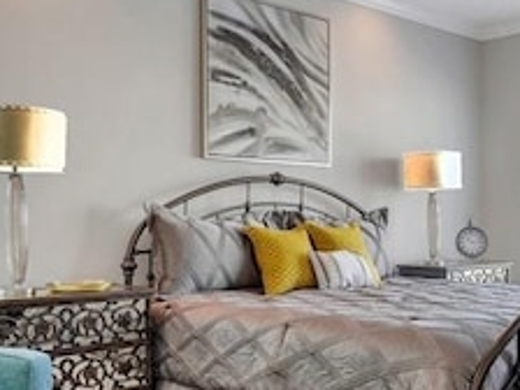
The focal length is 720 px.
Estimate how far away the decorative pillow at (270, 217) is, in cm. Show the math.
Endpoints: (242, 219), (305, 218)
Physical span ≈ 41.4 cm
Span in pixels = √((305 − 242)² + (219 − 218)²) = 63 px
Depth = focal length × physical span / span in pixels = 720 × 41.4 / 63 = 473.1 cm
